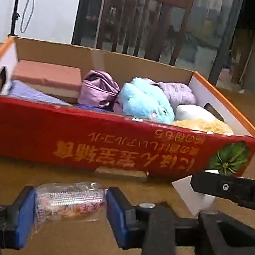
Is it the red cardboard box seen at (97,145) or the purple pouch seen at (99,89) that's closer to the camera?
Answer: The red cardboard box
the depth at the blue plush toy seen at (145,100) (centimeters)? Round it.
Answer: About 37cm
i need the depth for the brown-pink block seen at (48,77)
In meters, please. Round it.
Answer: About 0.40m
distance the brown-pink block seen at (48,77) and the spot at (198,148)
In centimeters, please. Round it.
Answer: About 23cm
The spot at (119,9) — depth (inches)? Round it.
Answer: About 47in
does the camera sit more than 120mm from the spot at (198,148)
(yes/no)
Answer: Yes
